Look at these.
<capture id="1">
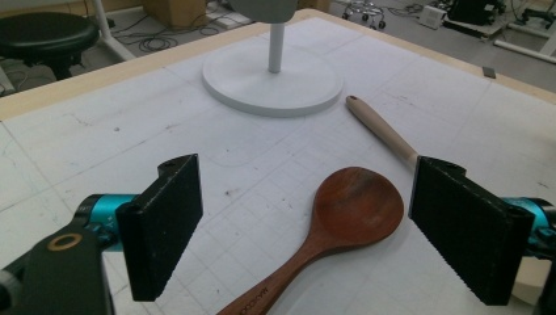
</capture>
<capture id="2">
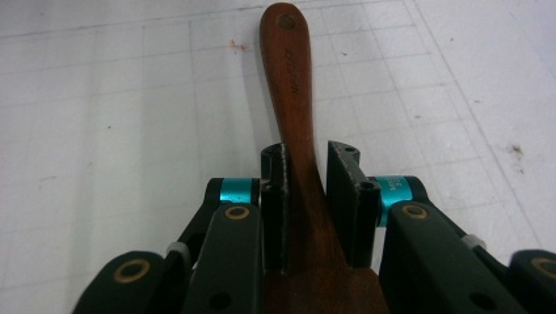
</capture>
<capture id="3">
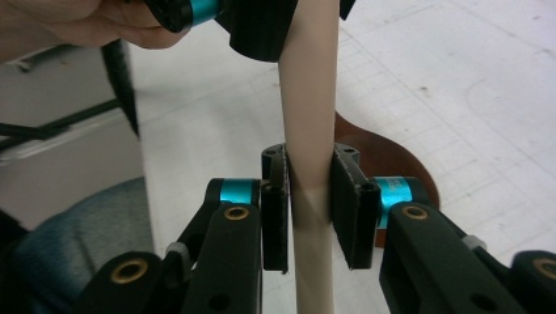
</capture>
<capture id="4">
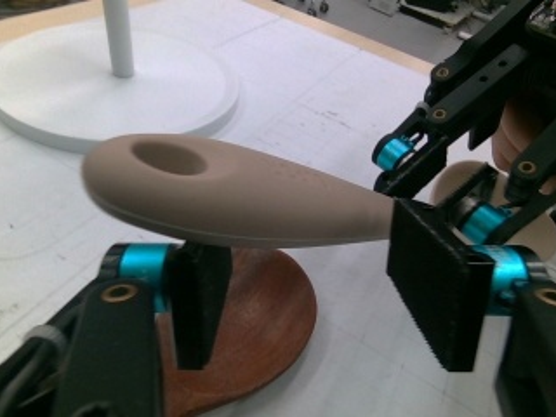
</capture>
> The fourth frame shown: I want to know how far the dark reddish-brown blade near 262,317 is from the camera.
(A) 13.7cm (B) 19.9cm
B
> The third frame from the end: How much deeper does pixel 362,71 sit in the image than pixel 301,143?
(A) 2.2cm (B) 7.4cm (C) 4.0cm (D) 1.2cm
C
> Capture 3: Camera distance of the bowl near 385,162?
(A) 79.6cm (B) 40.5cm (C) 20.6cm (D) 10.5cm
C
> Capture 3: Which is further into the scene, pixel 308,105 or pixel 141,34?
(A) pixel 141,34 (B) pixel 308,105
A
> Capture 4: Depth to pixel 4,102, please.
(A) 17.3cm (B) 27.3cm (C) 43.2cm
B
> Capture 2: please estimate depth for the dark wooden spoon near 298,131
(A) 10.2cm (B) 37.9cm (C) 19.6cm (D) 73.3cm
A
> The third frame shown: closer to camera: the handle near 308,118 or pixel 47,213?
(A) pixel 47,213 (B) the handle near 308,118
B
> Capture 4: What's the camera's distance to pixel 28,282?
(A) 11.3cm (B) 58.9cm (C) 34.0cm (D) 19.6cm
D
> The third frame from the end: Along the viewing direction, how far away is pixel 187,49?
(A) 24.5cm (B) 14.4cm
B
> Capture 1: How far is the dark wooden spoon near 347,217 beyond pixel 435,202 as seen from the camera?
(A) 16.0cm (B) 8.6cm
A
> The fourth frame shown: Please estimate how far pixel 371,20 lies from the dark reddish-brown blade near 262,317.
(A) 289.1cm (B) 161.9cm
A
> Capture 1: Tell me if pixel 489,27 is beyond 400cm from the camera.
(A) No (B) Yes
A
